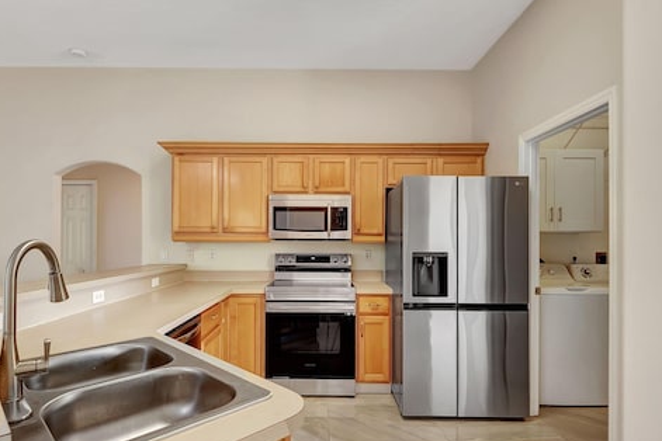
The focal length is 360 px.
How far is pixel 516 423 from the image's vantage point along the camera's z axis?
2.58 m

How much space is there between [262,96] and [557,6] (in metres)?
2.64

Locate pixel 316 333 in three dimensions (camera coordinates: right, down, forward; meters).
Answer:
(-0.12, 0.98, 3.03)

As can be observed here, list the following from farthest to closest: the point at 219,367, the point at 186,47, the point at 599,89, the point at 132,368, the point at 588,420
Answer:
1. the point at 186,47
2. the point at 588,420
3. the point at 599,89
4. the point at 132,368
5. the point at 219,367

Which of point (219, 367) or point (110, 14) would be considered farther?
point (110, 14)

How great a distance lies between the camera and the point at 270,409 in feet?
2.76

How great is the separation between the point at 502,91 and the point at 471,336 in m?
2.15

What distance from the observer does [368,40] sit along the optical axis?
10.8 feet

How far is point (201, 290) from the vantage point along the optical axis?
3.02 metres

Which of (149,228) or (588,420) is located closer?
(588,420)

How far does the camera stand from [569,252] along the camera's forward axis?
3.63 m

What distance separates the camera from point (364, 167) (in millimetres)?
3567

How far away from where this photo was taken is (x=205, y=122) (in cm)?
392

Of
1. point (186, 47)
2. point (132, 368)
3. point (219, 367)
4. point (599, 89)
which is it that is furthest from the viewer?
point (186, 47)

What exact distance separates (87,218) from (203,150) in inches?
127

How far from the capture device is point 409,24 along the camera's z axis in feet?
10.1

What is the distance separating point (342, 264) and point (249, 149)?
4.71ft

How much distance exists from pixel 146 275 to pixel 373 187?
7.03ft

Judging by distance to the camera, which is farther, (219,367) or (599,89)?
(599,89)

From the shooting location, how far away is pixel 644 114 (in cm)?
187

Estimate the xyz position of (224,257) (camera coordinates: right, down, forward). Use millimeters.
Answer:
(-1141, 410, 3789)

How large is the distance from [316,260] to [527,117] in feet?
7.09

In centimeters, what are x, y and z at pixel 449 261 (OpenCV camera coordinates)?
(88, 32, 272)
